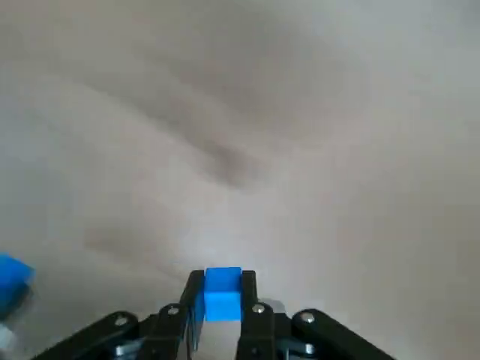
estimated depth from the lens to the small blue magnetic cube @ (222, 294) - 5 in.
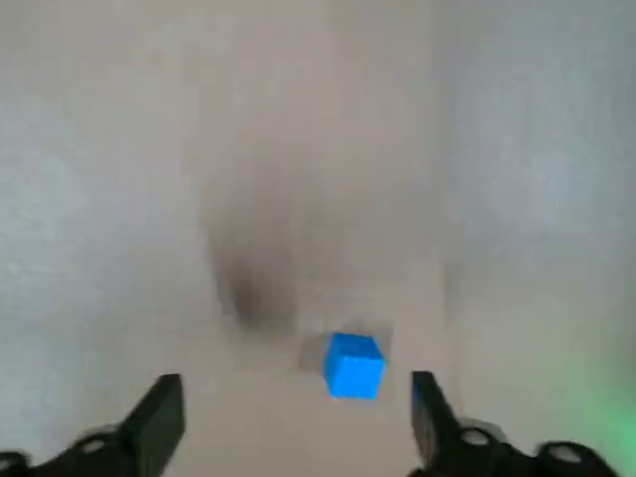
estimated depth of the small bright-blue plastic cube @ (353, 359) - 7 in.
